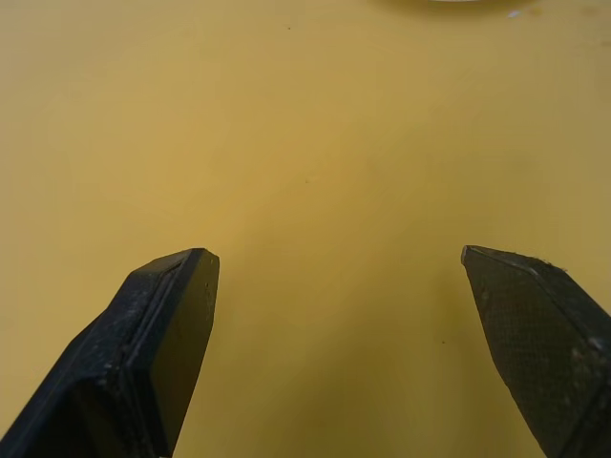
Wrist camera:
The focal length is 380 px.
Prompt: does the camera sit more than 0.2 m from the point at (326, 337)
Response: no

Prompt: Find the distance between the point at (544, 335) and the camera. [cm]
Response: approximately 6.8 cm

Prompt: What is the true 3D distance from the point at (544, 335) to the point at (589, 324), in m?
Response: approximately 0.009 m

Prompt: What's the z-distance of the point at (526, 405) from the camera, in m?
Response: approximately 0.073 m

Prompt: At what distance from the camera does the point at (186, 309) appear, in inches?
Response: approximately 2.9 in

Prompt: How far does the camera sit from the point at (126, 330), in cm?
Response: approximately 6.2 cm

